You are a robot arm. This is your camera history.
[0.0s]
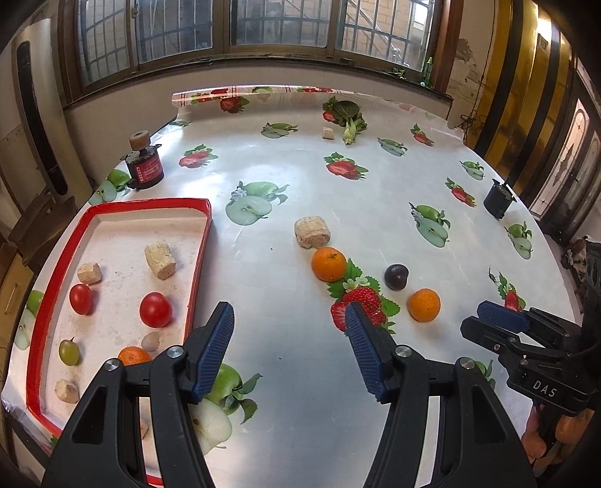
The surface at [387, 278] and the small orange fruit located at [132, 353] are 9.9 inches apart.
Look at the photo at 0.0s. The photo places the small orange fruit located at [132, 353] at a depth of 5.6 inches.
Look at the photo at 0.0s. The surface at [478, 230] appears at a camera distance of 12.2 inches.
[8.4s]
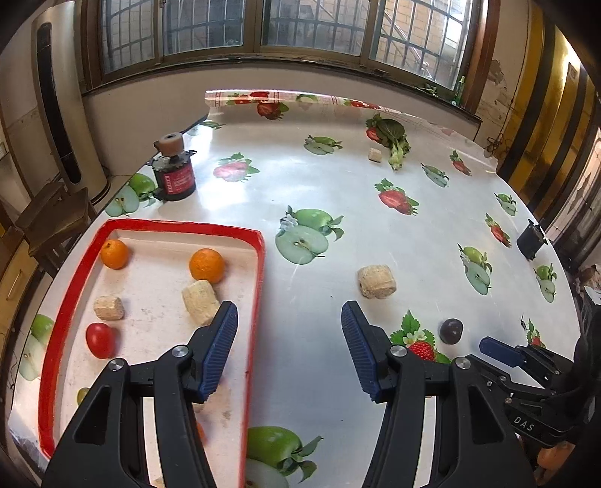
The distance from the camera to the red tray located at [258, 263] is 8.6 inches.
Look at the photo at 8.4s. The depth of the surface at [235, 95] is 15.7 inches.
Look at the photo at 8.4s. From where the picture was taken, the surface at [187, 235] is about 9.4 inches away.
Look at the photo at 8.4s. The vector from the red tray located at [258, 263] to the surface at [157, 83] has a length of 60.1 inches.
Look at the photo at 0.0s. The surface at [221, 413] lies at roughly 5.7 inches from the camera.
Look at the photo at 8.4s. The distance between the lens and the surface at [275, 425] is 5.6 inches.
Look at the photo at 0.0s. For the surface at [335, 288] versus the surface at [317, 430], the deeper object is the surface at [335, 288].
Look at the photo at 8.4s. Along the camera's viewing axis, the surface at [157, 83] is 39.7 inches out.
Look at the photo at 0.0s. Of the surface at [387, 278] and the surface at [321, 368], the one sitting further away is the surface at [387, 278].
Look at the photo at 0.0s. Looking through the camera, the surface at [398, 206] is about 12.7 inches away.
